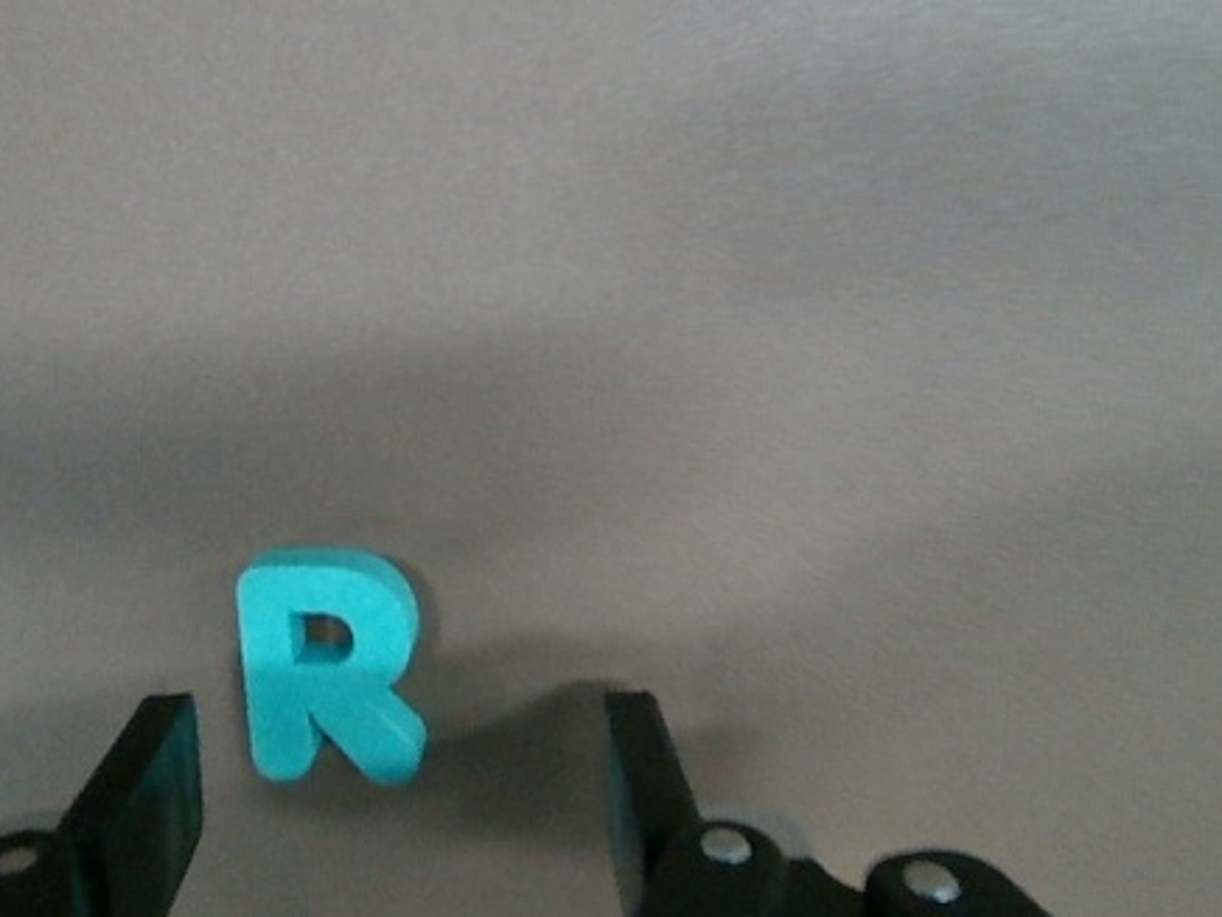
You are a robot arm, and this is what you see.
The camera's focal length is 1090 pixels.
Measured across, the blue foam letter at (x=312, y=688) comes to 2.4 cm.
